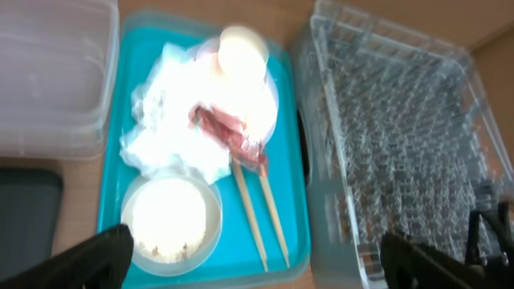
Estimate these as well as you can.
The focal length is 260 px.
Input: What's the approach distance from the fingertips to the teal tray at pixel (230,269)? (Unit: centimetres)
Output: 18.2cm
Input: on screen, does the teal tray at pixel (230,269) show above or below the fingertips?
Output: below
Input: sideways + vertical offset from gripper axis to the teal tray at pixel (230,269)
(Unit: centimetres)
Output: left 3.8cm and down 24.7cm
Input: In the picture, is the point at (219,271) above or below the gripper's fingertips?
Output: below
